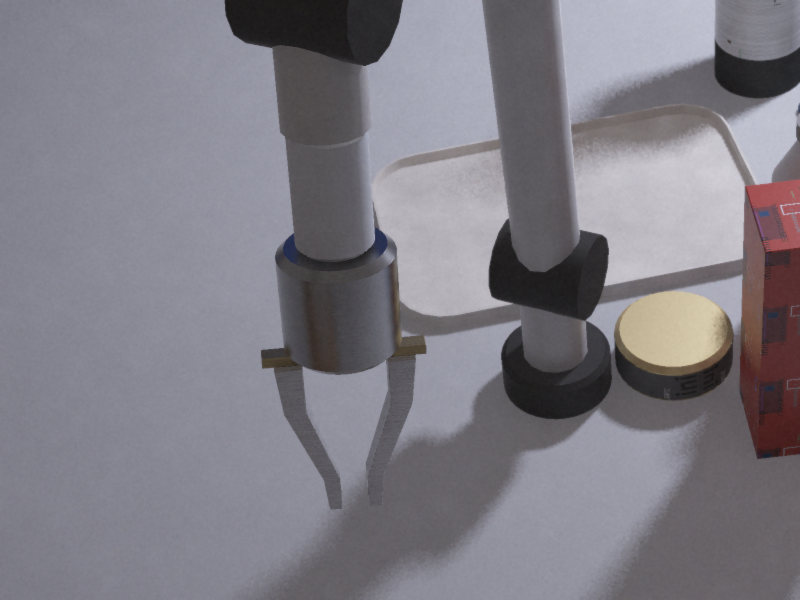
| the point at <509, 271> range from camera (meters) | 1.20 |
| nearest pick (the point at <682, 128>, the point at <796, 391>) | point at <796, 391> |
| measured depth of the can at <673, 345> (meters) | 1.26 |
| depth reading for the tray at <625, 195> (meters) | 1.43 |
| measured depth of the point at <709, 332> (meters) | 1.27 |
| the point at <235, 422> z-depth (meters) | 1.30 |
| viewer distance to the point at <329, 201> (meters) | 0.88 |
